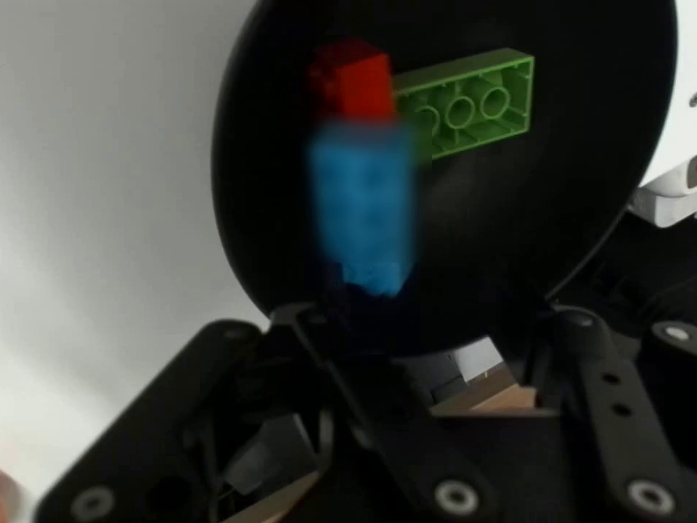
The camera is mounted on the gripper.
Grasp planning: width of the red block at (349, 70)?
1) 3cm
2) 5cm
1
